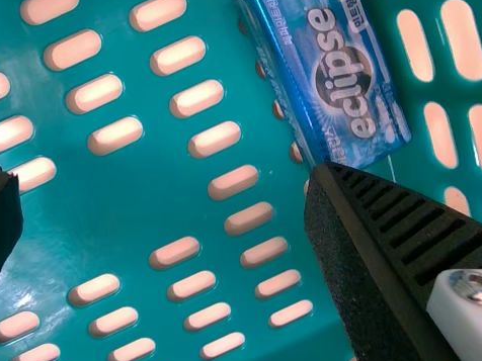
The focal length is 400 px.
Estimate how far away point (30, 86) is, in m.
0.151
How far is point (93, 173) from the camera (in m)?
0.161
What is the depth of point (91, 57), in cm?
15.2
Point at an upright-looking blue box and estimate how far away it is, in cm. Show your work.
Pixel: (317, 46)
Opposite edges: (274, 86), (378, 45)
Size in the image = √((378 - 274)² + (86 - 45)²) = 112 px
Physical size ≈ 4.0 cm
Distance = focal length · physical size / size in the image = 400 · 4.0 / 112 = 14.3 cm
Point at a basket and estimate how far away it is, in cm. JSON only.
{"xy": [13, 16], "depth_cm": 14.5}
